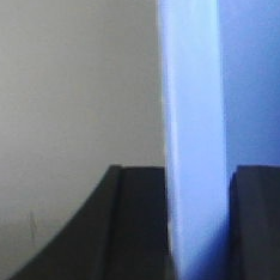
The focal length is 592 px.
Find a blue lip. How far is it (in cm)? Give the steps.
Position in the image: (190, 13)
Opposite edges: (163, 84), (222, 81)
Size in the image = sqrt((222 - 163)**2 + (84 - 81)**2) = 59 px
Real size ~ 1.1 cm
Depth = focal length * real size / size in the image = 592 * 1.1 / 59 = 11.0 cm
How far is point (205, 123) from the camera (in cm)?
11.0
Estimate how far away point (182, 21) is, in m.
0.11
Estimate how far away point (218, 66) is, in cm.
11.3
